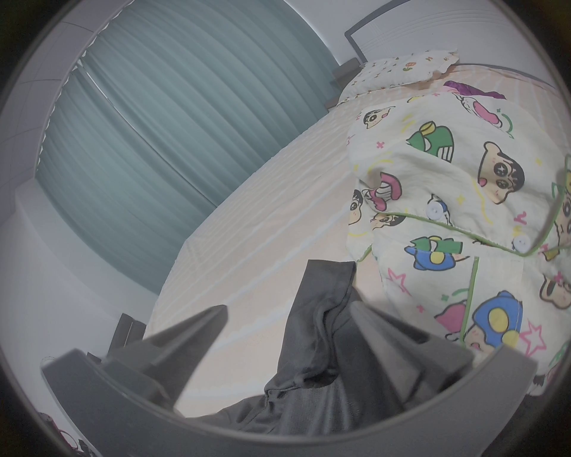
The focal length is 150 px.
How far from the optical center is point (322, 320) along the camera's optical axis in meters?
0.126

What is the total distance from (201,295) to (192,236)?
794 millimetres

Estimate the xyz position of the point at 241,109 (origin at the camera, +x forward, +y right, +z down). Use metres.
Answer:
(0.994, -0.345, -0.937)

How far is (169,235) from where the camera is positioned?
4.436 feet

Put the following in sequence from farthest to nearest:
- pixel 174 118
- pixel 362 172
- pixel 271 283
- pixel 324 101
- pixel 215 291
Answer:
1. pixel 324 101
2. pixel 174 118
3. pixel 215 291
4. pixel 271 283
5. pixel 362 172

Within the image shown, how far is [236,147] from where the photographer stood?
1.137 meters

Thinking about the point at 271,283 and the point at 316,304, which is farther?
the point at 271,283

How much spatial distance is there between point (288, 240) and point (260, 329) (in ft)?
0.480

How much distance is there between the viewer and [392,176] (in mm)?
107

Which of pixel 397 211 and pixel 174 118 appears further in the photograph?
pixel 174 118

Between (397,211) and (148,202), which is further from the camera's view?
(148,202)

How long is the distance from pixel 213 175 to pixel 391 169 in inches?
53.53

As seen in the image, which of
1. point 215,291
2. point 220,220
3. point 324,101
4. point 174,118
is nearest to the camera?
point 215,291

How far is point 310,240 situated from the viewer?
23.0cm

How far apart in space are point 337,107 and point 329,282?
1.104 meters

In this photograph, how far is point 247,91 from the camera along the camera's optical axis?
93.3 cm

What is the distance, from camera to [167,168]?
1060 millimetres

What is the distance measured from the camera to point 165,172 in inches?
42.06

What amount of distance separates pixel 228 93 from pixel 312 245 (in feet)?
4.448

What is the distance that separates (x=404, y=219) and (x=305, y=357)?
0.157 metres

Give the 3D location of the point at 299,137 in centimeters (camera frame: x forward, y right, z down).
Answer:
(84.9, 8.4, -55.1)

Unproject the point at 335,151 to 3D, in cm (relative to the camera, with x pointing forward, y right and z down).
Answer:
(37.7, 13.7, -20.6)

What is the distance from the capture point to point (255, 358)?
0.151 metres
